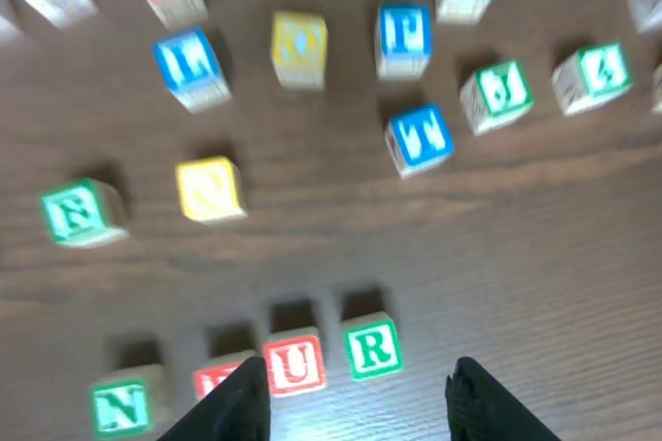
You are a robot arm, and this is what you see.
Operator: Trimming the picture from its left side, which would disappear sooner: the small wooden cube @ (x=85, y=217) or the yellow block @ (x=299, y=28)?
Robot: The small wooden cube
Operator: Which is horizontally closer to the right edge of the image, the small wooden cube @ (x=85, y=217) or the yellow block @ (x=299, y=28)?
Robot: The yellow block
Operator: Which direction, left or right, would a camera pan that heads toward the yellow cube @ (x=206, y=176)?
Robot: Left
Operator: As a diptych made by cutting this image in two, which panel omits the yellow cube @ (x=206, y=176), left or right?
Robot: Right
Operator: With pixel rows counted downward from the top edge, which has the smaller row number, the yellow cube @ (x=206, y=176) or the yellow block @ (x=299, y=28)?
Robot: The yellow block
